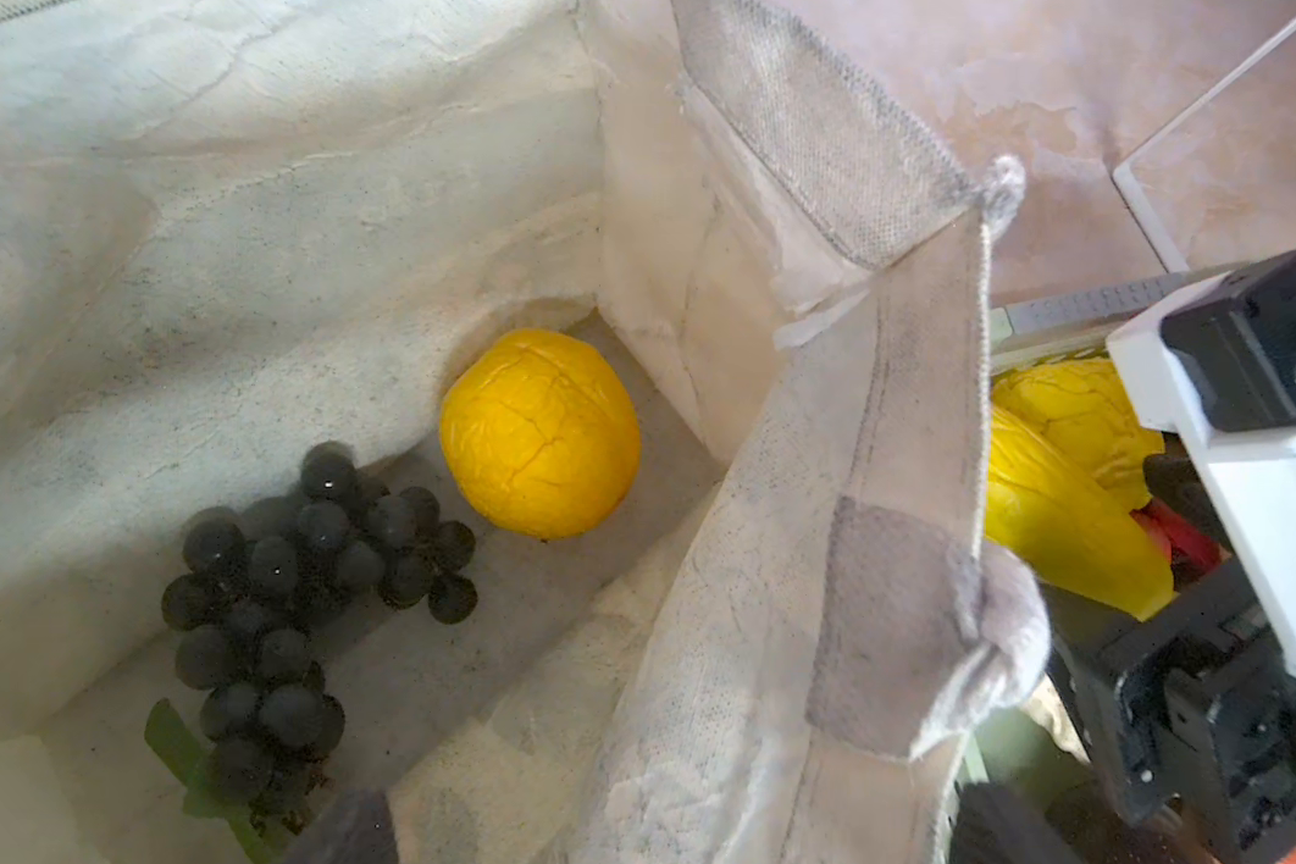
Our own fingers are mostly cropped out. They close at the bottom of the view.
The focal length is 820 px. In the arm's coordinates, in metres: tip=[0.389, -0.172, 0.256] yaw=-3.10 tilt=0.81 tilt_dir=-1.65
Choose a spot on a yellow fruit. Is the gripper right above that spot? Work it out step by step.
Yellow fruit: pixel (536, 411)
Going straight down, the gripper lands at: (579, 736)
Error right in the picture ≈ -0.021 m
Error up in the picture ≈ 0.101 m
Picture right, in the arm's axes = (cos(yaw), sin(yaw)) = (cos(-3.10), sin(-3.10)) = (-0.999, -0.042)
Picture up, in the arm's axes = (-sin(yaw), cos(yaw)) = (0.042, -0.999)
Move = error right × picture right + error up × picture up = -0.021 × (-0.999, -0.042) + 0.101 × (0.042, -0.999) = (0.025, -0.100) m
Target = tip + move = (0.389, -0.172) + (0.025, -0.100) = (0.414, -0.272) m
Length of the move = √(0.025² + (-0.100)²) = 0.103 m
Lined up (within 0.02 m)? 0.103 ≥ 0.02, so no
